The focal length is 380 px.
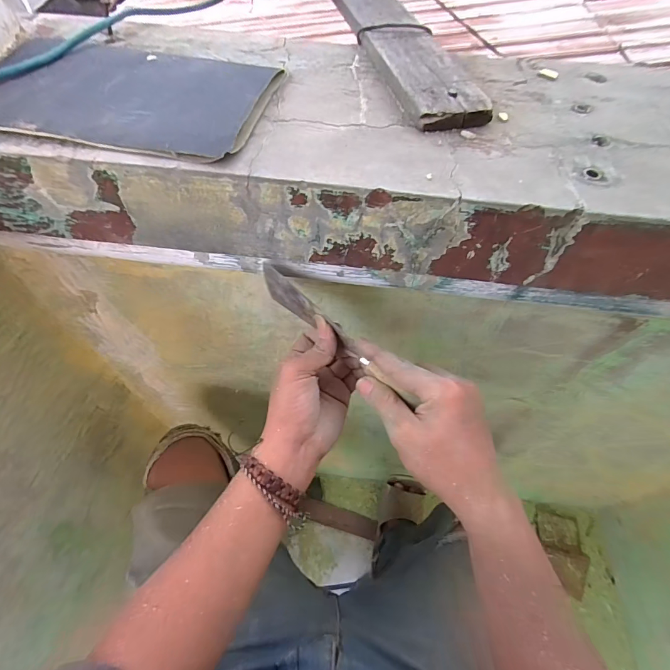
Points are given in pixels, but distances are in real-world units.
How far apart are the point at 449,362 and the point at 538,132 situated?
273 mm

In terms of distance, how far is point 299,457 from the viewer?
306mm

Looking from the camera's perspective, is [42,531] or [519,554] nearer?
[519,554]

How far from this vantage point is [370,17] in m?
0.374

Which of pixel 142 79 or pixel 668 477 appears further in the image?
pixel 668 477

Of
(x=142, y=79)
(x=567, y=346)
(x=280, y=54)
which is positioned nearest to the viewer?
(x=142, y=79)

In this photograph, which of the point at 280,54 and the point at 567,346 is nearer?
the point at 280,54

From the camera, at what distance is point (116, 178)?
26.8cm

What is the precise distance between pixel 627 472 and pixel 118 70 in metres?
1.041

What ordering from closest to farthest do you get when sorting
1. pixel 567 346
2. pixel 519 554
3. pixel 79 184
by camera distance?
pixel 519 554, pixel 79 184, pixel 567 346

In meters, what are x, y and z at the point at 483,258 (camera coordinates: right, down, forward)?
(0.112, -0.058, 0.289)

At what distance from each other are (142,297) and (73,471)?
0.323 metres

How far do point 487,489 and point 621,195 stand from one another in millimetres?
214

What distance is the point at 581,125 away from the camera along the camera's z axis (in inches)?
12.08

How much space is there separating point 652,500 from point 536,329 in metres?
0.640

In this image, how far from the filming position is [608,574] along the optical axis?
2.925 ft

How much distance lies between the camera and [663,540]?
770mm

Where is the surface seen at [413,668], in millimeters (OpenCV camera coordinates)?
(78, 335, 386)

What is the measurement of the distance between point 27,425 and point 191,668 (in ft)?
1.236

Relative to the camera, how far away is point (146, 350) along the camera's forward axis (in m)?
0.562

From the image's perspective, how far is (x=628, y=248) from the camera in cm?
26.5

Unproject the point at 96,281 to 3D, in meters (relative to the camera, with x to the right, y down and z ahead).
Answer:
(-0.275, -0.061, 0.445)

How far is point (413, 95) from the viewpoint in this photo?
294 mm
